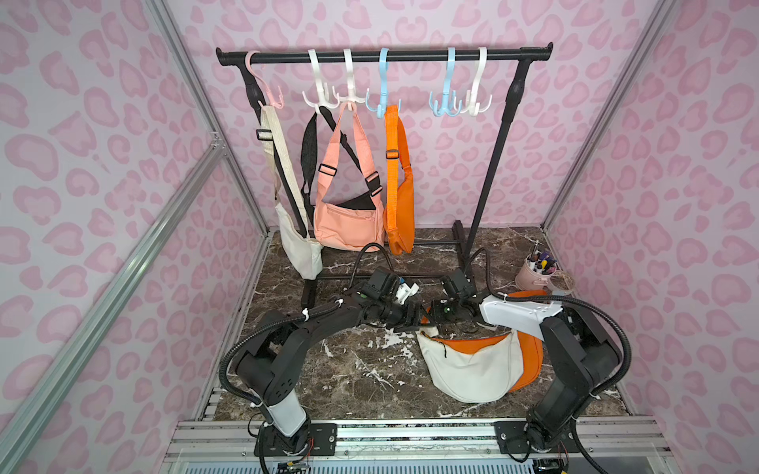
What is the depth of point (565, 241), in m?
1.17
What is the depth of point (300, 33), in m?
0.76
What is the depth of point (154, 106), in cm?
71.2
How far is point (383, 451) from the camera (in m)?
0.73
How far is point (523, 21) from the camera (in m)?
0.75
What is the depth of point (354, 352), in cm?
89.9
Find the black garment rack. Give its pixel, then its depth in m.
(242, 59), 0.584 m
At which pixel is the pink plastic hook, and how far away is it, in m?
(248, 55), 0.580 m
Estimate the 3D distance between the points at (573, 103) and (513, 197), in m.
0.36
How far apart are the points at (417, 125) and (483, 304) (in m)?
0.61
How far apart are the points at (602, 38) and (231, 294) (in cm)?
134.7
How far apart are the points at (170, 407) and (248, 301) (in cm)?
36.5
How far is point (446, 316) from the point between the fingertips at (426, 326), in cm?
6.4
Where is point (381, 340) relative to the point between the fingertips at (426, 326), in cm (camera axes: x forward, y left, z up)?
9.2, 12.8, -6.7
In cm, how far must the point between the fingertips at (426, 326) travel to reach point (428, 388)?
17.6
